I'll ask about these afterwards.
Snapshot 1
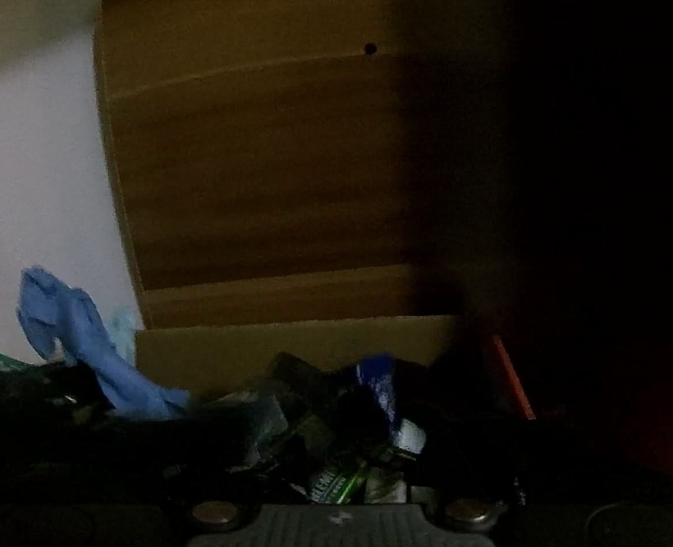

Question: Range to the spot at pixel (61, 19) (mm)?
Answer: The camera is 201 millimetres from the spot at pixel (61, 19).

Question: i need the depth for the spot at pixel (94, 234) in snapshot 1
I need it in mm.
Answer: About 245 millimetres.

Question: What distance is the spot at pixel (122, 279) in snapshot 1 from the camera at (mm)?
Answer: I'd estimate 253 millimetres.

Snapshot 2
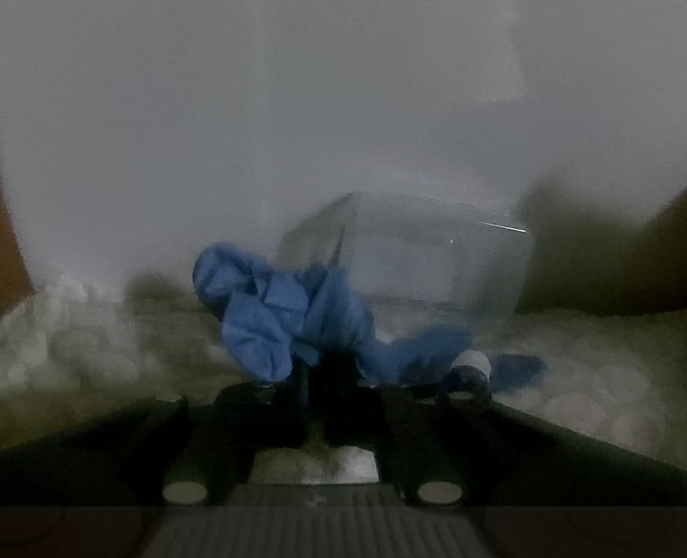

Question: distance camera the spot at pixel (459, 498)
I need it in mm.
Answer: It's 60 millimetres away.

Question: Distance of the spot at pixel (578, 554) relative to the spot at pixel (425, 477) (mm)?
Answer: 30 millimetres or so.

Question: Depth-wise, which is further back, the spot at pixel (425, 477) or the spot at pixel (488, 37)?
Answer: The spot at pixel (488, 37) is further away.

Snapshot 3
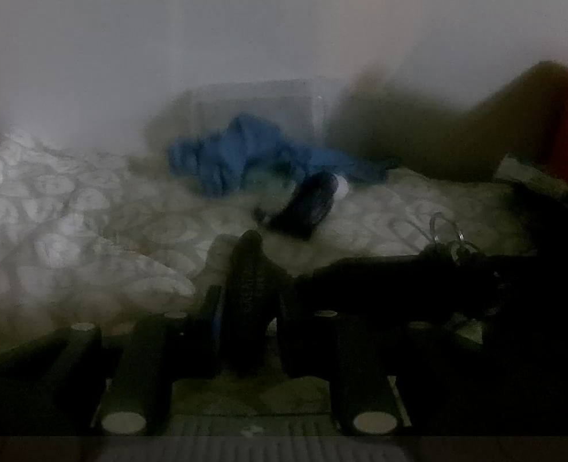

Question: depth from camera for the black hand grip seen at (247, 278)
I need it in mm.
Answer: It's about 118 millimetres away.

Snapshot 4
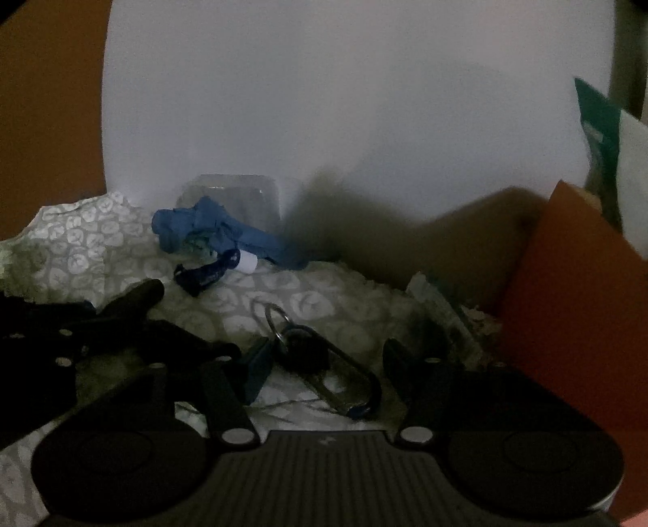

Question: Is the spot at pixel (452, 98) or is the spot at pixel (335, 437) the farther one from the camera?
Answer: My answer is the spot at pixel (452, 98).

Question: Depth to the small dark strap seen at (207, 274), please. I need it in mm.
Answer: Depth: 141 millimetres.

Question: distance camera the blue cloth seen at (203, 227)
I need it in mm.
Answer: It's about 153 millimetres away.

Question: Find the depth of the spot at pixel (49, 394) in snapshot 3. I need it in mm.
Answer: I'd estimate 62 millimetres.

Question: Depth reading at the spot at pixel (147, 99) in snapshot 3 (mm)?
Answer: 169 millimetres.

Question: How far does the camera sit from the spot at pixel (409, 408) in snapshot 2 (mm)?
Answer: About 88 millimetres.

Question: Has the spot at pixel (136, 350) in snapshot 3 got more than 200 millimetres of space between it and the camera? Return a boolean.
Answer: false

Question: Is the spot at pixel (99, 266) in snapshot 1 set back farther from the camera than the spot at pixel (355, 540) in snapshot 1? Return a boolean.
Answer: true

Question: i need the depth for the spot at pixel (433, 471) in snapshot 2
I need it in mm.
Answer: Close to 67 millimetres.

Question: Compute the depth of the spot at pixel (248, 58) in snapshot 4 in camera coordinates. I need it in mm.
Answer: Looks like 140 millimetres.

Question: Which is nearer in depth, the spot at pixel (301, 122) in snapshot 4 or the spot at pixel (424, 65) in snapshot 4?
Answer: The spot at pixel (424, 65) in snapshot 4 sits closer.

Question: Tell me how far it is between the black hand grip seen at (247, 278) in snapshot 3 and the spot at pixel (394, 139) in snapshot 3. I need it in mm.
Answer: ~128 millimetres

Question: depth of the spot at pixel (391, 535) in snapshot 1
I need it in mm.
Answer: It's 51 millimetres away.

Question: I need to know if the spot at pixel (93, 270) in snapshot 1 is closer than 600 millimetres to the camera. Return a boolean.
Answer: true

